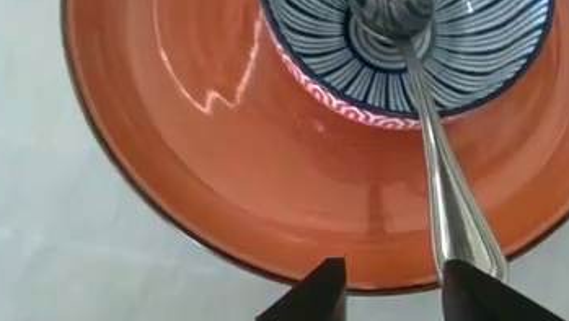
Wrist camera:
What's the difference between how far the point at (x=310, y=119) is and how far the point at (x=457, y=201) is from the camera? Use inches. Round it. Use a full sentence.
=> The point at (x=310, y=119) is farther from the camera than the point at (x=457, y=201) by 4 inches.
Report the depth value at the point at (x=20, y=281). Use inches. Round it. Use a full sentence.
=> The scene depth at the point at (x=20, y=281) is 10 inches.
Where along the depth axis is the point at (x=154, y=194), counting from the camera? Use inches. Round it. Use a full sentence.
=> In this image, the depth of the point at (x=154, y=194) is roughly 9 inches.
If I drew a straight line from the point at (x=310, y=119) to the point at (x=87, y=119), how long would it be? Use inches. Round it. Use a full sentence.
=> As the crow flies, the point at (x=310, y=119) to the point at (x=87, y=119) is 4 inches.
